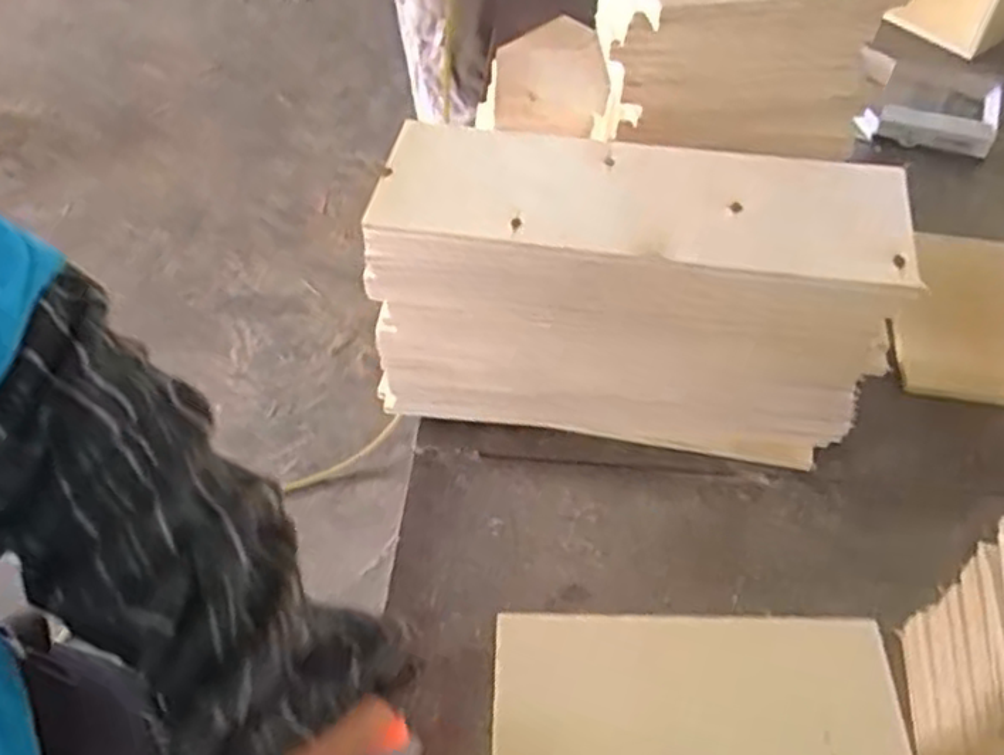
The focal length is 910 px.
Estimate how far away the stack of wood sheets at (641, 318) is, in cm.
67.1
